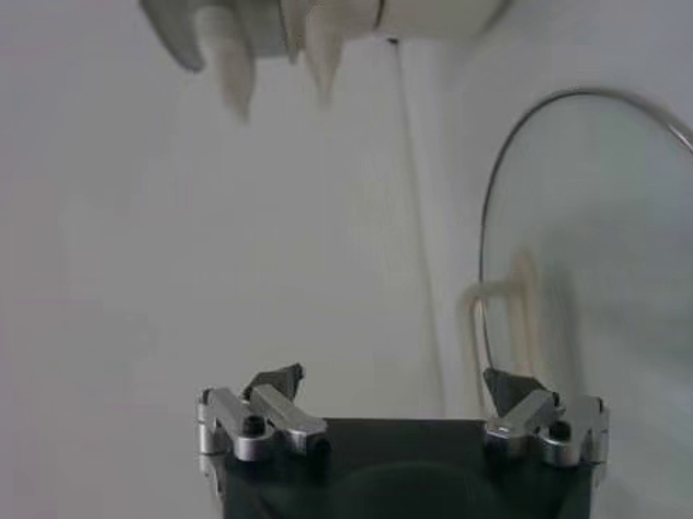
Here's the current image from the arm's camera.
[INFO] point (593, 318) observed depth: 26 cm.
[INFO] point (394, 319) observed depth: 63 cm.
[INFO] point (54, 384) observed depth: 62 cm.
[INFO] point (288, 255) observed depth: 63 cm.
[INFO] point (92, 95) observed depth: 63 cm.
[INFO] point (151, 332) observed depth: 63 cm.
